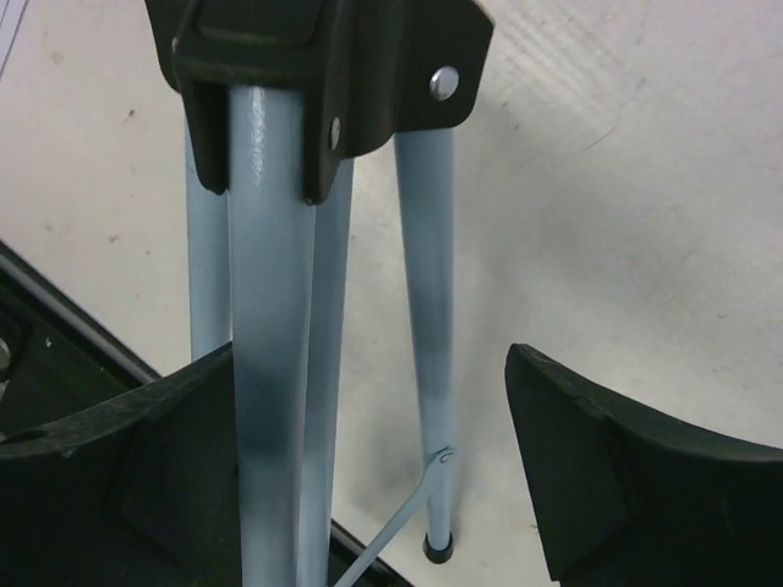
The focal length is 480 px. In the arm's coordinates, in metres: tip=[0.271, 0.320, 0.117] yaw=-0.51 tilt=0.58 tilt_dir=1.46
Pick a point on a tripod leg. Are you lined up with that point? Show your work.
Tripod leg: at (270, 217)
Spot straight below the gripper: (379, 352)
Offset right in the image: about -0.001 m
Offset up in the image: about 0.053 m
Image right, in the arm's axes = (cos(yaw), sin(yaw)) = (cos(-0.51), sin(-0.51)) = (0.873, -0.488)
Image up, in the arm's axes = (-sin(yaw), cos(yaw)) = (0.488, 0.873)
Move = offset right * image right + offset up * image up = -0.001 * (0.873, -0.488) + 0.053 * (0.488, 0.873) = (0.025, 0.047) m
New position = tip + move = (0.271, 0.320) + (0.025, 0.047) = (0.296, 0.367) m
Distance to move = sqrt(0.025^2 + 0.047^2) = 0.053 m
Lined up (within 0.02 m)? 0.053 >= 0.02, so no
